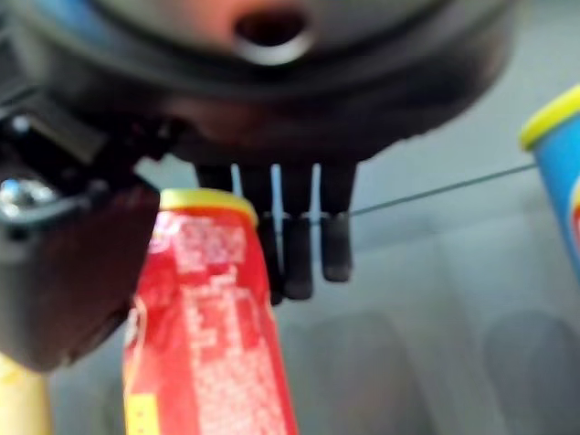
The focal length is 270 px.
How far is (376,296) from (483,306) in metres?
0.083

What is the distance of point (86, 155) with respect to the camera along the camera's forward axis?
0.057 metres

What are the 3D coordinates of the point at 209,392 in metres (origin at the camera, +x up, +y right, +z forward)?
(-0.051, -0.023, 0.079)

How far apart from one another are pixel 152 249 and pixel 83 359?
319 mm

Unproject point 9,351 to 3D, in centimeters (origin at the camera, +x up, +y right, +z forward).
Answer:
(-3.4, -7.2, 6.8)

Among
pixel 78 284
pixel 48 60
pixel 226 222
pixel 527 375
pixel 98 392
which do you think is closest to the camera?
pixel 48 60

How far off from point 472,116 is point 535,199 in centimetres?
9.1

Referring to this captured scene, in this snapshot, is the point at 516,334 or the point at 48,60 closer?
the point at 48,60

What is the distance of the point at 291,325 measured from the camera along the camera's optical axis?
25.5 cm

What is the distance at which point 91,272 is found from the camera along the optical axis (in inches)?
2.66

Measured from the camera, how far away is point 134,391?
8.3 cm

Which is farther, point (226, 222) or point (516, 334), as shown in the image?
point (516, 334)

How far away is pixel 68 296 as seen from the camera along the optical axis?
2.63 inches

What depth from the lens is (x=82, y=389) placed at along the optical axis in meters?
0.295

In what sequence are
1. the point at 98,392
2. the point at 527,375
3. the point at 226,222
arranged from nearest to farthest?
the point at 226,222, the point at 527,375, the point at 98,392

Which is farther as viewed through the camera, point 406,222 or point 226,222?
point 406,222

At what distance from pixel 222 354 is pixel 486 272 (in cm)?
23.3

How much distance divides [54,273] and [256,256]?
57 millimetres

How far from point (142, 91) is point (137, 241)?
0.038m

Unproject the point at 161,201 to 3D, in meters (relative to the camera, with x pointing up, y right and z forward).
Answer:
(0.004, -0.034, 0.074)

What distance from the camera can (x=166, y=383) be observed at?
0.080 m

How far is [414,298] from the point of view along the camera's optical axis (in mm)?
237

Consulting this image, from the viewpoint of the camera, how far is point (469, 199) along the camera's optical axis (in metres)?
0.244
